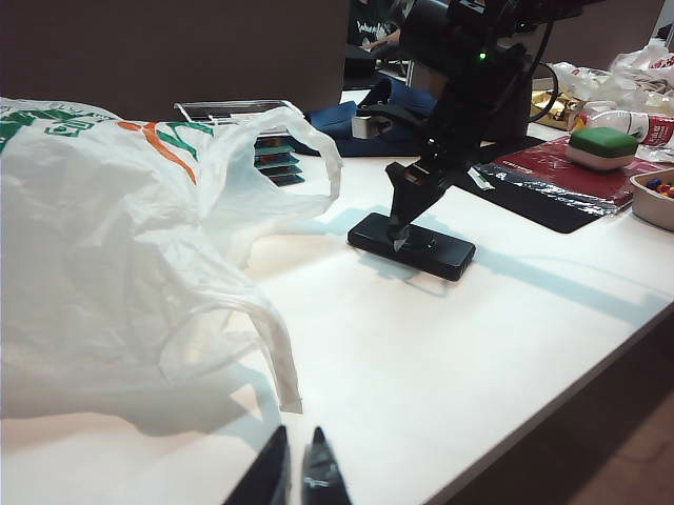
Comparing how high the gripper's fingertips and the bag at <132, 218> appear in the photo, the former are lower.
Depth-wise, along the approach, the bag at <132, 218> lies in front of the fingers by 208 millimeters.
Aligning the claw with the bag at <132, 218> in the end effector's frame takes 127 millimeters left and 47 millimeters down.
